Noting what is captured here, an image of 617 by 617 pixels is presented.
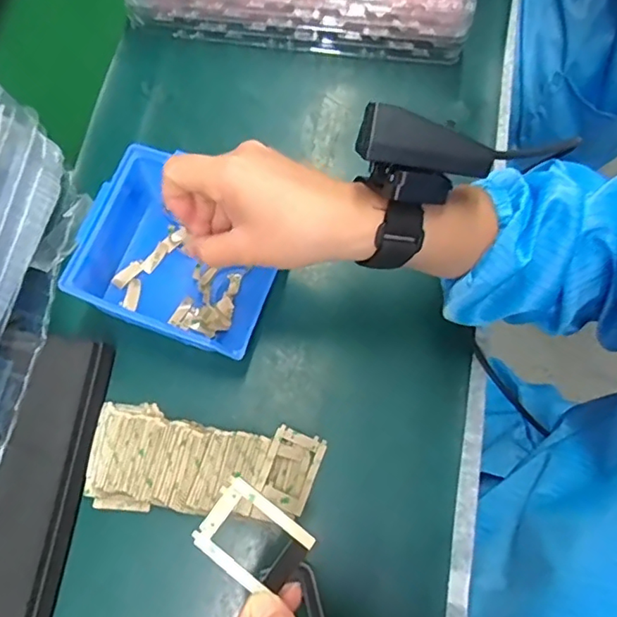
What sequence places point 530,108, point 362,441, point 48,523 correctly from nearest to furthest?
point 48,523 < point 362,441 < point 530,108

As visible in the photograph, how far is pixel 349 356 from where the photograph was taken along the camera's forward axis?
42.9cm

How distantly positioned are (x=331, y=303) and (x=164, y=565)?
0.738 ft

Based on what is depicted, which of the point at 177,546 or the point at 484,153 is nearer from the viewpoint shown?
the point at 484,153

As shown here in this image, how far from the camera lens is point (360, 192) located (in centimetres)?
31.8

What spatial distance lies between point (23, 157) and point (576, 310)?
1.242ft

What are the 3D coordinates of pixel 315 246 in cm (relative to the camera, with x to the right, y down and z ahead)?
(0.4, -3.5, 31.2)

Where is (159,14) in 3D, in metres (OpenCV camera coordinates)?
(-0.136, -0.267, 0.489)

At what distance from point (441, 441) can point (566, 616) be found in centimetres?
17.3

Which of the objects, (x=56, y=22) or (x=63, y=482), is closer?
(x=63, y=482)

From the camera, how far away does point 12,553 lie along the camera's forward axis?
34.5 cm

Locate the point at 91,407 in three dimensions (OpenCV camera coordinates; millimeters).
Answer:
(-154, 70, 382)

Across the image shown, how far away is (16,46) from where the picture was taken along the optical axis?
1.741 feet

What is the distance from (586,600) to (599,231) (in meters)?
0.187

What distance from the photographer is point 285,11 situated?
468 millimetres

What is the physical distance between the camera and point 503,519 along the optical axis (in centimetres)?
38.6

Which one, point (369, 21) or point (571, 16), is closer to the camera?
point (369, 21)

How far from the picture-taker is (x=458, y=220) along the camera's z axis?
1.041ft

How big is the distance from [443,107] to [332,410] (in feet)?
0.932

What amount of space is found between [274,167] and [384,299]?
0.167m

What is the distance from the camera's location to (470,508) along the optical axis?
39.5cm

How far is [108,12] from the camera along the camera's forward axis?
0.536 m

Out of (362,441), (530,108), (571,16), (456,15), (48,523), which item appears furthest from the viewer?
(530,108)
